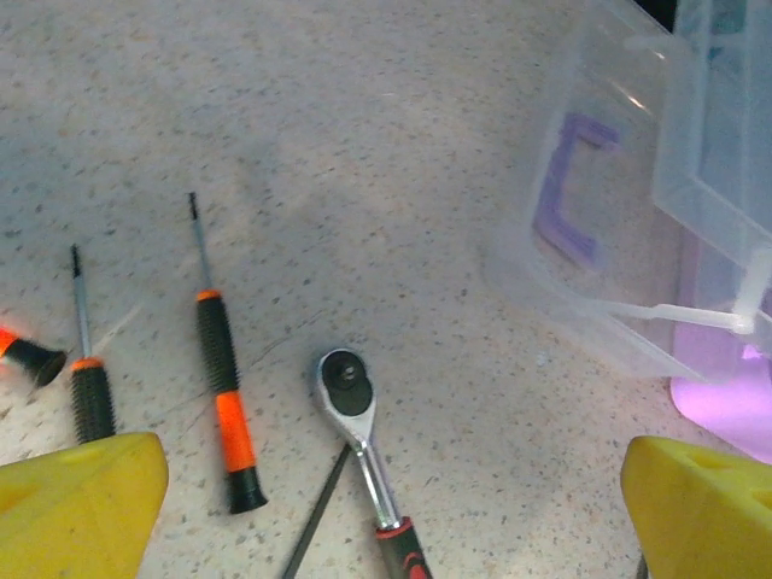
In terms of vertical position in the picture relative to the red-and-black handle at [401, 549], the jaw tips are further up.
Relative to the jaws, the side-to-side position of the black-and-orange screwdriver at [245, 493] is 6 cm left.
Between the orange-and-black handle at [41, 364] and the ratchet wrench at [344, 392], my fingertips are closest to the ratchet wrench.
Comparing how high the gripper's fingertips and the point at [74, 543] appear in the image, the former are higher.
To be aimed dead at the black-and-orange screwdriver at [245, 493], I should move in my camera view down.
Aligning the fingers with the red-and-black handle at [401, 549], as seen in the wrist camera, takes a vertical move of 12 cm down.
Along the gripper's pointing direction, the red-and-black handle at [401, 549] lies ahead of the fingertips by 6 cm.
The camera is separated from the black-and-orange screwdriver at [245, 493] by 19 cm.
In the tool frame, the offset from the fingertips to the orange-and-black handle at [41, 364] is 13 cm left, 3 cm down and 7 cm forward.
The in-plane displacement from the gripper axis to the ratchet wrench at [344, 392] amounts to 2 cm left and 7 cm down.
